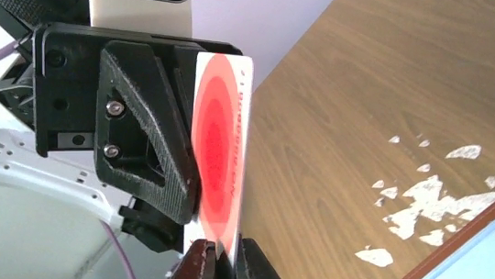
[request] Check whether the red-and-white credit card sits less than 2 cm away from the jaw tips. Reply YES or NO.
[reply] NO
